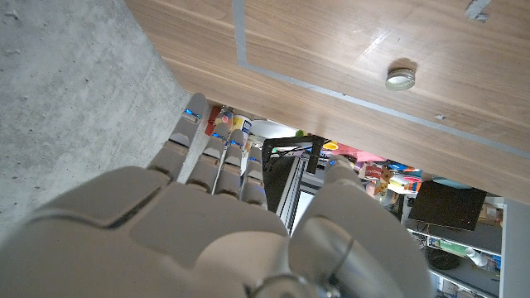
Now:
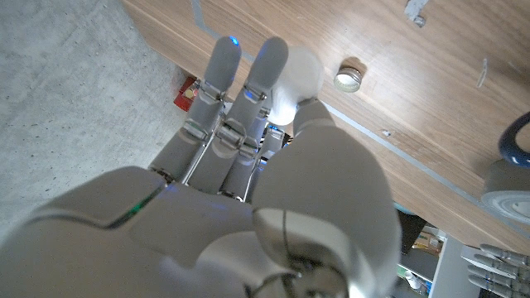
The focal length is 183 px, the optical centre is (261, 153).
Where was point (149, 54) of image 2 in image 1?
[184, 96]
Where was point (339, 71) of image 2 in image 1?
[391, 74]
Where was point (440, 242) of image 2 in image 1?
[499, 210]
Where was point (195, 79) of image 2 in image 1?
[221, 107]
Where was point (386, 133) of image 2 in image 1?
[440, 117]
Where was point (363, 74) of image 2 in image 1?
[416, 71]
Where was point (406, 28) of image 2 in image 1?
[466, 26]
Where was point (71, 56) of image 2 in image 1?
[135, 118]
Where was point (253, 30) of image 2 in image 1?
[298, 57]
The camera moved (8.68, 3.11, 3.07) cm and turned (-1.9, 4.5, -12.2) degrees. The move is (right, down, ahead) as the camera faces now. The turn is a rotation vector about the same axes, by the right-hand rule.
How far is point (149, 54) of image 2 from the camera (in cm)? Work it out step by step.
Match in image 1: (184, 96)
Lens distortion: small, but non-square pixels can throw off triangulation
Depth by eye ≈ 60.8 cm
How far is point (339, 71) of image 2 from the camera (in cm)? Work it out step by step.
Match in image 1: (391, 74)
Lens distortion: small, but non-square pixels can throw off triangulation
Depth by eye ≈ 27.3 cm
